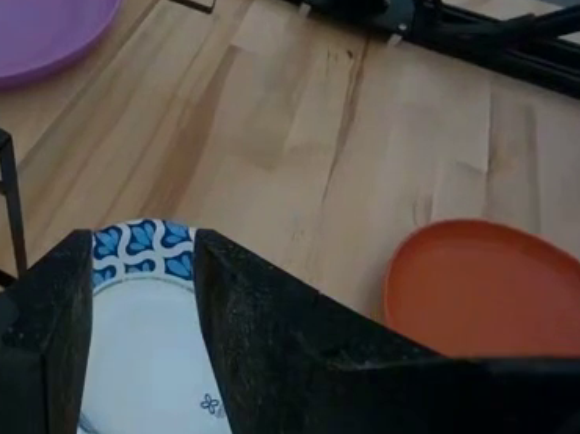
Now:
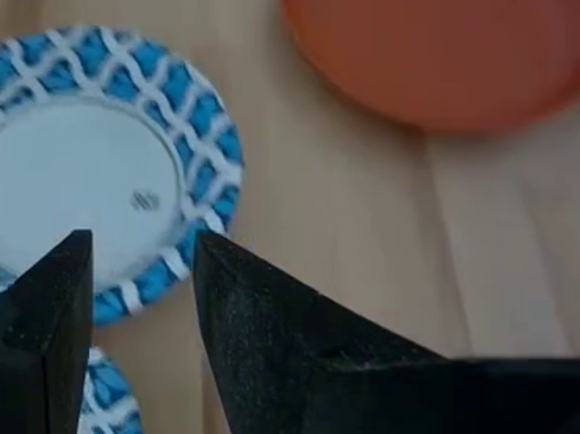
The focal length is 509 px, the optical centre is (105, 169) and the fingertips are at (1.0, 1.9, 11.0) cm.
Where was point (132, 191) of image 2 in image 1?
[204, 394]
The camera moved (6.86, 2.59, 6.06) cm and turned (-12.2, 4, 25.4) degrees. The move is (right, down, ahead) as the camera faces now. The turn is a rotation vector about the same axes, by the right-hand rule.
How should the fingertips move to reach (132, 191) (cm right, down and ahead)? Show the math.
Same point in image 1: (204, 394)
Lens distortion: small
Corrected for the turn = (204, 394) rotated by (12.2, -4, -25.4) degrees = (222, 224)
Shift in x = 222 - 132 = 90 px
Pixels from centre = 222 - 105 = 117 px
Depth = (focal length * move right - pixels from centre * move ahead) / shift = (509 * 6.86 - 117 * 6.06) / 90 = (3491.74 - 709.02) / 90 = 2782.72 / 90 = 30.9 cm
Right of the camera = (x - centre x) * depth / focal length = (132 - 105) * 30.9 / 509 = 1.6 cm
Down from the camera = (y - centre y) * depth / focal length = (191 - 169) * 30.9 / 509 = 1.3 cm
From the fingertips = (right, down, depth) - fingertips = (1.6, 1.3, 30.9) - (1.0, 1.9, 11.0) = (0.6, -0.6, 19.9) cm
Between the fingers? no
